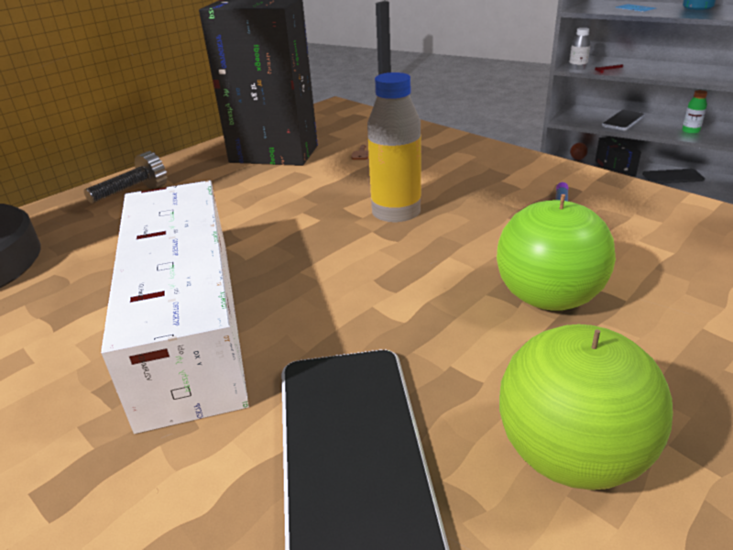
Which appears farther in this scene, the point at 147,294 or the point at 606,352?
the point at 147,294

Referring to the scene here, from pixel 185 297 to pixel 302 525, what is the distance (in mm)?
148

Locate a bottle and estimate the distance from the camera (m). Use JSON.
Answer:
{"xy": [394, 150], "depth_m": 0.510}

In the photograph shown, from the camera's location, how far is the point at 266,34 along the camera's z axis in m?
0.59

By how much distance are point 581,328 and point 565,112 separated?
1.63m

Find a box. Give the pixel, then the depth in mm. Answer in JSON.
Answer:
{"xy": [172, 311], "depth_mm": 343}

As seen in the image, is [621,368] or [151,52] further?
[151,52]

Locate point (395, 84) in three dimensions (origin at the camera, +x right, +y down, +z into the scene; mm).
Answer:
(24, -156, 486)

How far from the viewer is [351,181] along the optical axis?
627 mm

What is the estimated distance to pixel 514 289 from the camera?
1.357 feet

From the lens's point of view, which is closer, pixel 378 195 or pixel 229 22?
pixel 378 195

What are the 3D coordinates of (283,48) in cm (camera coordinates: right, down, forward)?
(-8.3, -22.7, 59.5)

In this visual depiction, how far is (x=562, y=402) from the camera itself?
0.27 metres

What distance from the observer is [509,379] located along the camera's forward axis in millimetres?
298

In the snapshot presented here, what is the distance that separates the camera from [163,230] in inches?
16.66

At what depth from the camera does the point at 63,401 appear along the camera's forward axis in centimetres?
37.9

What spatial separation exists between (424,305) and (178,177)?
35.7cm

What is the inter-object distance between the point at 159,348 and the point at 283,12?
388mm

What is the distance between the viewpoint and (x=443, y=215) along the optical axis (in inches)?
21.82
